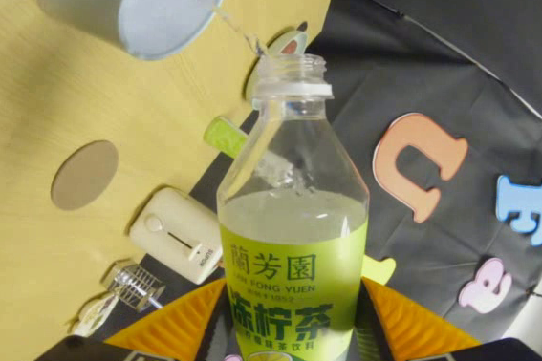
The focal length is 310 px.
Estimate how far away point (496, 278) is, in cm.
89.7
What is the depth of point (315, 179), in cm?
11.3
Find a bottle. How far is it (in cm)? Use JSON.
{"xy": [291, 193], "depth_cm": 11.0}
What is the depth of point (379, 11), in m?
0.858
